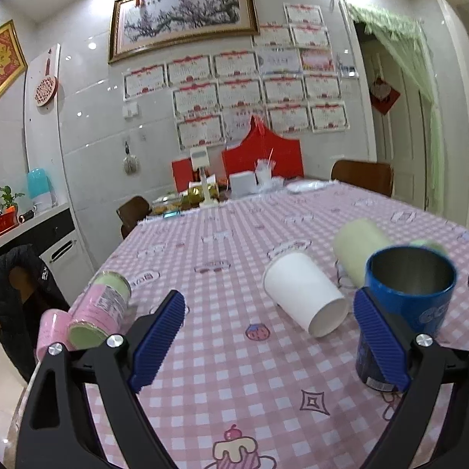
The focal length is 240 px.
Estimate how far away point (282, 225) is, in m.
0.56
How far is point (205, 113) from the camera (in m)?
1.21
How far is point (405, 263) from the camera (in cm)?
16.0
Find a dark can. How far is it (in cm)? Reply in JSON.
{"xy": [367, 367], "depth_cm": 15.0}
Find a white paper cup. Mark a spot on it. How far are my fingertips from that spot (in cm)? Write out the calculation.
Where the fingertips would meet: pixel (267, 289), depth ≈ 13.1 cm
White paper cup: pixel (295, 283), depth ≈ 24.0 cm
Forward = object depth - fingertip depth = 24.0 - 13.1 = 10.9 cm
Right of the fingertips ≈ 2.8 cm
Down from the fingertips ≈ 2.3 cm
Straight-line distance = √(forward² + right² + down²) = √(10.9² + 2.8² + 2.3²) = 11.5 cm
